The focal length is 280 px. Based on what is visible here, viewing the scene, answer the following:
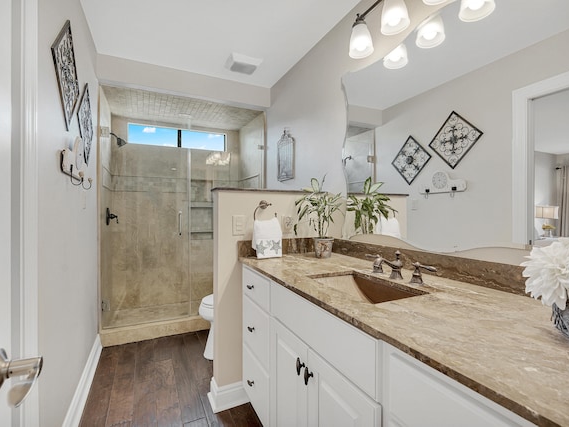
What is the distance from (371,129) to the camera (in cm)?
168

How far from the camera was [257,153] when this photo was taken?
336cm

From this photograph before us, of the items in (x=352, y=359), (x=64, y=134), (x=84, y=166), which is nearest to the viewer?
(x=352, y=359)

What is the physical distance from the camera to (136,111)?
3.29 meters

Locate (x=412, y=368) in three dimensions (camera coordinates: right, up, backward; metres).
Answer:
(0.29, -0.35, -0.64)

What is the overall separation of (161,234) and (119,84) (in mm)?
1541

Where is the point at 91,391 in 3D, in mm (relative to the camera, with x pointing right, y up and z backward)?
(-1265, -1167, -1850)

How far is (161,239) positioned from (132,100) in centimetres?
153

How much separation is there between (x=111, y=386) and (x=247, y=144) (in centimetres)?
282

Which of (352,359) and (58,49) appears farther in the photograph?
(58,49)

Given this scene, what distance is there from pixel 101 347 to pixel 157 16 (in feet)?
8.73

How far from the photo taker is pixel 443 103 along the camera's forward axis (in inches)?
49.6

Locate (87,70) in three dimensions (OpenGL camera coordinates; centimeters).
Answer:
(-138, 100, -198)

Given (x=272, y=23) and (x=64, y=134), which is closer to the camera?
(x=64, y=134)

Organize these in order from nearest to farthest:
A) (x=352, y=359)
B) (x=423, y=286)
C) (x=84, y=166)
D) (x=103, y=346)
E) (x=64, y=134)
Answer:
(x=352, y=359)
(x=423, y=286)
(x=64, y=134)
(x=84, y=166)
(x=103, y=346)

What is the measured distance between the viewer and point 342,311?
33.1 inches

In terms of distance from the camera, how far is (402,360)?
0.66m

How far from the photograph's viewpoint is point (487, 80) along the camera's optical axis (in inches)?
42.8

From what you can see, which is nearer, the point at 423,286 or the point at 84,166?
the point at 423,286

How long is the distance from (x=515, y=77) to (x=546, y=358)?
0.94 meters

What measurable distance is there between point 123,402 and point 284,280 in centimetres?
143

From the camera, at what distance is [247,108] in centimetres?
312

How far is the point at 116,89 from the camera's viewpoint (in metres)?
2.72
